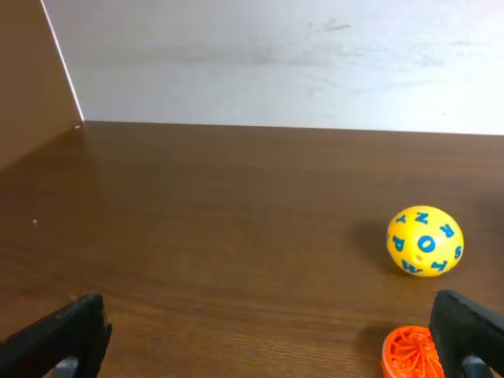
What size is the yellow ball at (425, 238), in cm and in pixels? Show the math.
Actual size: about 6.1 cm
Edge pixels: (425, 206), (425, 276)
Size in pixels = 276 - 206 = 70 px
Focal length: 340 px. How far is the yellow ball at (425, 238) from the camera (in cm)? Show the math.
Depth = focal length * actual size / size in pixels = 340 * 6.1 / 70 = 29.6 cm
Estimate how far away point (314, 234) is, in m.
0.38
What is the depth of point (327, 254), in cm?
35.4
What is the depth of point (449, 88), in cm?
54.5
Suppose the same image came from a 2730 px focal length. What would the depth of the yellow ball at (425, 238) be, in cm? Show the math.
Depth = focal length * actual size / size in pixels = 2730 * 6.1 / 70 = 237.9 cm
